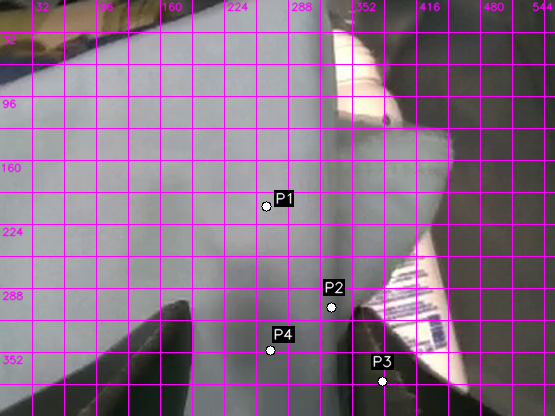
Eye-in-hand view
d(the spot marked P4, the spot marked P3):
0.058 metres
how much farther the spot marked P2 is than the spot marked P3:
0.054 metres
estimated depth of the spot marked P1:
0.165 metres
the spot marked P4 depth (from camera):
0.158 metres
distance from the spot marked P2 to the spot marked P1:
0.028 metres
